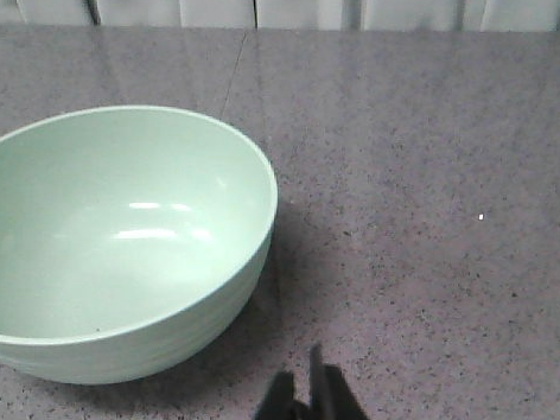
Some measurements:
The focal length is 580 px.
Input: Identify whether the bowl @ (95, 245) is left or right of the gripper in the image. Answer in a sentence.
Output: For alignment with the bowl @ (95, 245), the direction of travel is left.
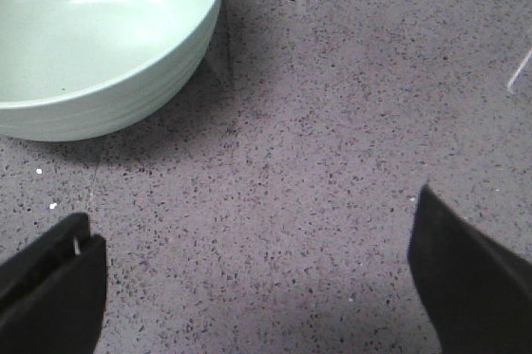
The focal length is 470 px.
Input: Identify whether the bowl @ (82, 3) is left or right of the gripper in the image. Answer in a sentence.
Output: For alignment with the bowl @ (82, 3), the direction of travel is left.
